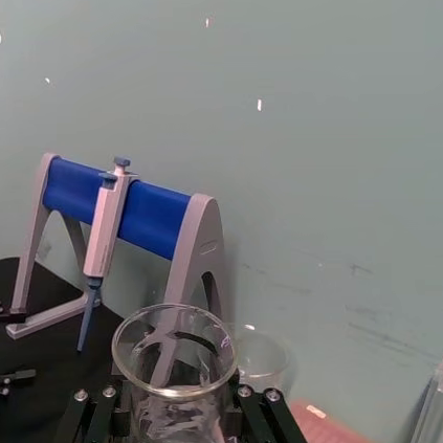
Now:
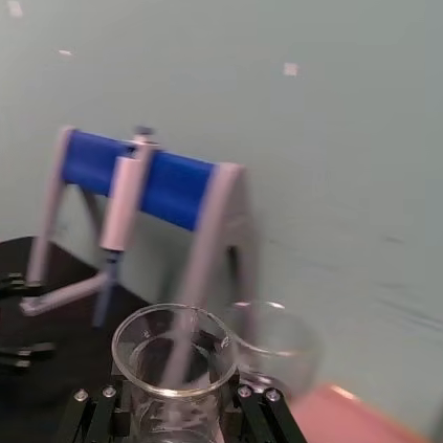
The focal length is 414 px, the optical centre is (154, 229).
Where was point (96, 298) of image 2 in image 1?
[80, 320]
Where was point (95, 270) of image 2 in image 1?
[78, 292]
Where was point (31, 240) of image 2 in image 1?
[18, 262]
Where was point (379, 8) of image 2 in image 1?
[336, 53]
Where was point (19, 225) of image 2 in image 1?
[3, 247]
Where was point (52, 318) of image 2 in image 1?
[35, 342]
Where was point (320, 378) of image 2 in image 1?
[294, 398]
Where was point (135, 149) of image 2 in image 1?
[113, 180]
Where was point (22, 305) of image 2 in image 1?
[6, 328]
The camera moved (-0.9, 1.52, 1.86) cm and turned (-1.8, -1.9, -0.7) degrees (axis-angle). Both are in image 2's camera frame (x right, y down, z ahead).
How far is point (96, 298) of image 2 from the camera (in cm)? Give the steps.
In image 1: (80, 320)
Lens distortion: small
With the camera's turn undone = (80, 320) rotated by (1.8, 1.9, 0.7) degrees = (93, 305)
Shift in y = 305 − 298 = 7 px, too small to triangulate
Depth ≈ 66.7 cm
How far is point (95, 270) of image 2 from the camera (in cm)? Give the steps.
In image 1: (78, 292)
Lens distortion: small
With the camera's turn undone = (78, 292) rotated by (1.8, 1.9, 0.7) degrees = (92, 278)
Shift in y = 278 − 270 = 8 px, too small to triangulate
Depth ≈ 76.5 cm
